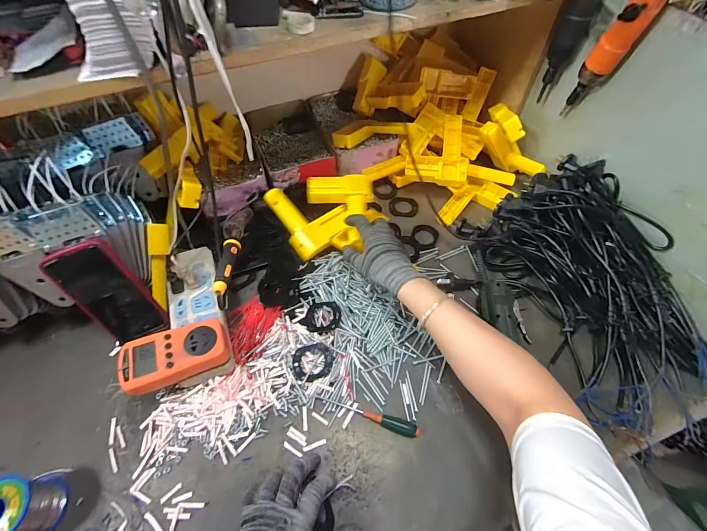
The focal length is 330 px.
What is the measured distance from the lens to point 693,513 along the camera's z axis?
3.463 feet

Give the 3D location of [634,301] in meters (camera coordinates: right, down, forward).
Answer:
(0.445, 0.058, 0.523)

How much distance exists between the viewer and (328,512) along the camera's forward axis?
0.40m

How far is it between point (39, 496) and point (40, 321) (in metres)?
0.27

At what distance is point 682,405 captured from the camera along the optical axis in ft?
1.51

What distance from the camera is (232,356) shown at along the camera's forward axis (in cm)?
47.8

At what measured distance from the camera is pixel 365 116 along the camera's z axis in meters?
0.73

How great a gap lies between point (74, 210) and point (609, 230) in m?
0.77

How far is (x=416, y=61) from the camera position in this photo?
0.70 meters

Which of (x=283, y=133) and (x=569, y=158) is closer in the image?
(x=569, y=158)

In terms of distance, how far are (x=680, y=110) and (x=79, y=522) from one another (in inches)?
36.78

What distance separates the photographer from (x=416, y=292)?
45.3cm

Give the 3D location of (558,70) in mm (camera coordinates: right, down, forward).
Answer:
(359, -341, 580)

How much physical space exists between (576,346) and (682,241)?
0.22 m

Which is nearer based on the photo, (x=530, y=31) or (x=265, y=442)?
(x=265, y=442)

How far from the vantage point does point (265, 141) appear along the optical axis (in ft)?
2.36

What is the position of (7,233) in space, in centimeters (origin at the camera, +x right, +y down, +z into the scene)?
(-41.5, -3.8, 39.7)

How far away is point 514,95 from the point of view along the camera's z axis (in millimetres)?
670

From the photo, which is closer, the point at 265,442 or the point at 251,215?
the point at 265,442

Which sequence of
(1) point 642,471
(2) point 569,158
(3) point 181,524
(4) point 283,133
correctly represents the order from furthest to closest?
(1) point 642,471, (4) point 283,133, (2) point 569,158, (3) point 181,524

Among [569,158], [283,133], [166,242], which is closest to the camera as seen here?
[166,242]

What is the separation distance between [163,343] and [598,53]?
73.4 cm

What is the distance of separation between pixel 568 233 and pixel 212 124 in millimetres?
673
